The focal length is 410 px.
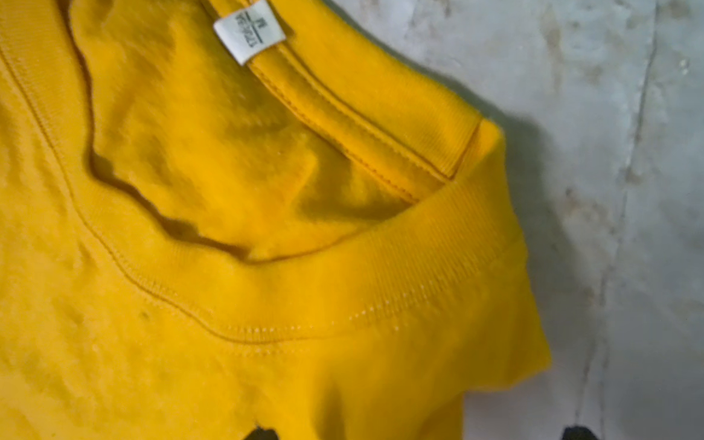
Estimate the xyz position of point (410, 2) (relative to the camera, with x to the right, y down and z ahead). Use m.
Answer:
(0.016, -0.054, 0.107)

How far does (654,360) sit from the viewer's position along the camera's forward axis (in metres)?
0.09

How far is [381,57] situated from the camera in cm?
10.8

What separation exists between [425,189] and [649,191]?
55mm

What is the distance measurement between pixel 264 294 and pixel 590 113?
0.309 feet

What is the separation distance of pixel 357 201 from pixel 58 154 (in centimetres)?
9.8

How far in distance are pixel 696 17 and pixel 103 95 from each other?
0.16m

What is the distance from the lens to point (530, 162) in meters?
0.10

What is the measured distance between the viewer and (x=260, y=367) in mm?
117

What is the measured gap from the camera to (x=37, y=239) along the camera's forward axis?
161mm

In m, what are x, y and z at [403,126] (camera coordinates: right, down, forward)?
(0.014, -0.023, 0.105)

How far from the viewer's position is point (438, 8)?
0.340 ft

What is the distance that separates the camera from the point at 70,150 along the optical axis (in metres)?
0.14

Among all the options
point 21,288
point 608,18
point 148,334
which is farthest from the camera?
point 21,288

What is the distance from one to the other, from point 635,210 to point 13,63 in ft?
0.60

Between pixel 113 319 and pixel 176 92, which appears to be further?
pixel 113 319

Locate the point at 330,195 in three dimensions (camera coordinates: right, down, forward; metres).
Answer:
(-0.005, -0.006, 0.109)

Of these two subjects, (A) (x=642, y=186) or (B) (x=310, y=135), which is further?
(B) (x=310, y=135)

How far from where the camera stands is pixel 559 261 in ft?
0.33

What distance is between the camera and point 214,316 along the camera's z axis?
12.1cm

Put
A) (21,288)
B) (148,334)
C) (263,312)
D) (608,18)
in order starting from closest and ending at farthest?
(608,18) < (263,312) < (148,334) < (21,288)
